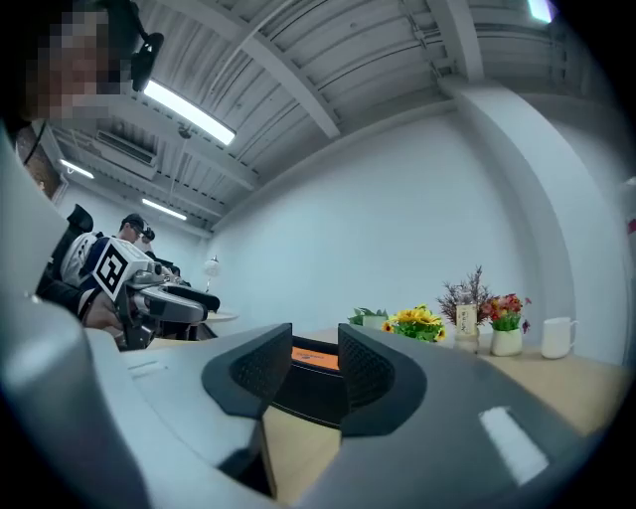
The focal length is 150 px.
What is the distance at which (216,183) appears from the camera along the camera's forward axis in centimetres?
264.8

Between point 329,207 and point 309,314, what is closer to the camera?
point 309,314

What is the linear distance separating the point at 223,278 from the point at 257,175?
2.02m

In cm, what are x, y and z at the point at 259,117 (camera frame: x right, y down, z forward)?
(-74.5, -172.0, 146.5)

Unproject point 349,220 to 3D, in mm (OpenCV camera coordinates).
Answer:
(256, -262, 1202)

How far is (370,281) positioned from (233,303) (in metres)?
2.01

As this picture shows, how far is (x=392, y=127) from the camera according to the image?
1168 mm

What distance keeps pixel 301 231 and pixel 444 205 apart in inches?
48.85

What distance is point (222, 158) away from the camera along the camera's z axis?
6.295ft

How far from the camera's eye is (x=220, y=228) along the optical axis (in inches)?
138.66

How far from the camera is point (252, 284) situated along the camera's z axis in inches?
70.98

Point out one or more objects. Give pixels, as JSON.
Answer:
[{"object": "box", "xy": [299, 396]}]

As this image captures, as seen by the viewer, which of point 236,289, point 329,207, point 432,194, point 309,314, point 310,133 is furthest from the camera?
point 236,289

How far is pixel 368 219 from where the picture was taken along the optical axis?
1.10 metres

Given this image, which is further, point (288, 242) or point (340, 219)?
point (288, 242)

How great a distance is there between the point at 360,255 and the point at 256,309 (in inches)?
52.18

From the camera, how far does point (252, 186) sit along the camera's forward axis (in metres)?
2.41

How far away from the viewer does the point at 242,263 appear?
2122mm
